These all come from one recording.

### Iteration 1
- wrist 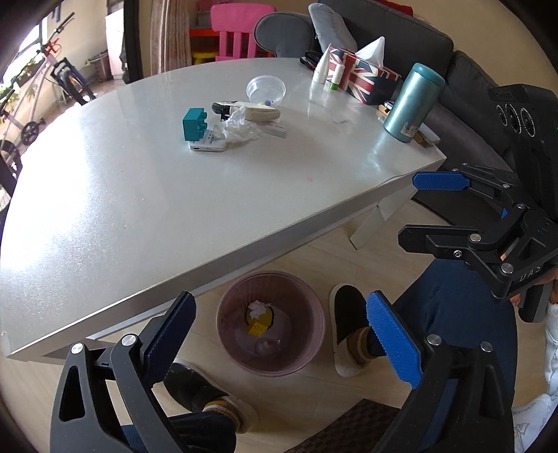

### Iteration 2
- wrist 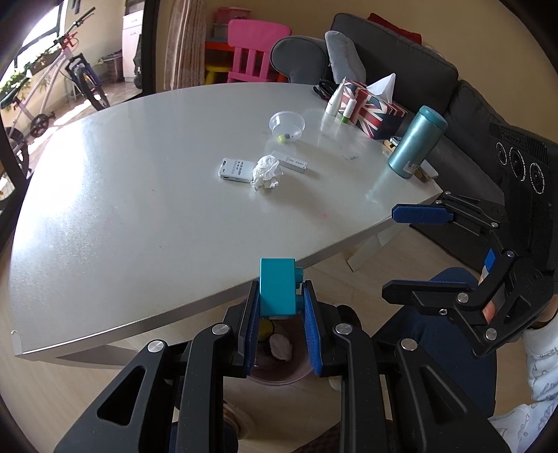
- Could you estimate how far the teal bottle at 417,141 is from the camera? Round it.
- 32 cm.
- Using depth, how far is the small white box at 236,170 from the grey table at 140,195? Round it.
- 14 cm.
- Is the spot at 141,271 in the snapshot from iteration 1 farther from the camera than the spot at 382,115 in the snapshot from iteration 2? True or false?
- False.
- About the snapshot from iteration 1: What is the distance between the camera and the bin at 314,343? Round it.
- 39 cm.
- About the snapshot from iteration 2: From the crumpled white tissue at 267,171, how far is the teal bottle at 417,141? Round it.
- 30 cm.
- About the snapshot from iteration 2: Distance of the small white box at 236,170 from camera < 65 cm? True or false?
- True.
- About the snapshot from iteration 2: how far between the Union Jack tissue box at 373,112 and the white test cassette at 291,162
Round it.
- 30 cm.
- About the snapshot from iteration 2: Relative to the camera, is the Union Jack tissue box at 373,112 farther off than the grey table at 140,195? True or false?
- True.
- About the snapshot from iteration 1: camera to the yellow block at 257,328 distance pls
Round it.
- 54 cm.
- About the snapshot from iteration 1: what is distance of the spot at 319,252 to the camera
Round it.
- 71 cm.
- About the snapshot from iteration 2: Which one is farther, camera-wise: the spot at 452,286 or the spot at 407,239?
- The spot at 407,239.
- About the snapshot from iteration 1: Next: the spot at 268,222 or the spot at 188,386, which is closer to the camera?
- The spot at 268,222.
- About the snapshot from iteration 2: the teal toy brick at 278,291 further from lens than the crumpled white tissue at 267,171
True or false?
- False.
